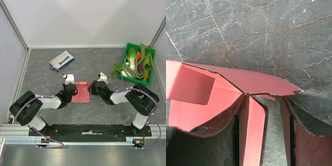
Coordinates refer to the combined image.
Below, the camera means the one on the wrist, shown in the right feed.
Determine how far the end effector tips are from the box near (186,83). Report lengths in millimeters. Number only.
67

